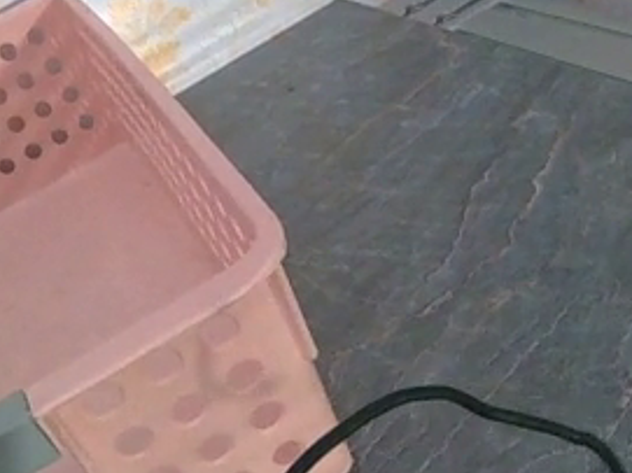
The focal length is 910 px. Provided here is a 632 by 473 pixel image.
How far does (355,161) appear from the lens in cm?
37.7

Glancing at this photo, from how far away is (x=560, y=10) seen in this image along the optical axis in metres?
0.465

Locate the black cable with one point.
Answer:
[574, 439]

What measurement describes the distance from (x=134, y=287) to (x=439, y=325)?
12.9 cm

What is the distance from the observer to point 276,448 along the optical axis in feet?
0.745

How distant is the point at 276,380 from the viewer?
21.6cm

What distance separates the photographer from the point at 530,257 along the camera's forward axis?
0.293 meters

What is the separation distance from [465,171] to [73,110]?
0.204 m

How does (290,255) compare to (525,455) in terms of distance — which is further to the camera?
(290,255)

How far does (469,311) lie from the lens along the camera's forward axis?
28.4 centimetres

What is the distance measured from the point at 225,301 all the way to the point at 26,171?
0.952 feet

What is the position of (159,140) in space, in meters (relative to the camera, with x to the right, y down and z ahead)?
(-0.055, -0.033, 0.322)

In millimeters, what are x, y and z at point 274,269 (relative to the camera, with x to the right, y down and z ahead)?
(-9, 7, 195)

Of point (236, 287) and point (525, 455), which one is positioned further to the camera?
point (525, 455)

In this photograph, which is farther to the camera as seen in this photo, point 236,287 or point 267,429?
point 267,429

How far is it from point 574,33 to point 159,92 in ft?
0.780

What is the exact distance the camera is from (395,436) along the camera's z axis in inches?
10.00

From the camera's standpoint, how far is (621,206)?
29.7cm
